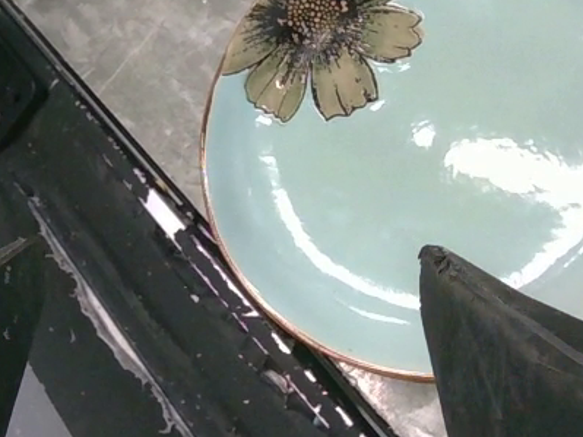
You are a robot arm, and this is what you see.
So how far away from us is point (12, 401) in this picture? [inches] 5.1 in
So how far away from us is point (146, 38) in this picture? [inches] 13.7 in
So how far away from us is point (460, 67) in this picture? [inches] 10.5 in
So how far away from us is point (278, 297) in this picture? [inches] 10.5 in
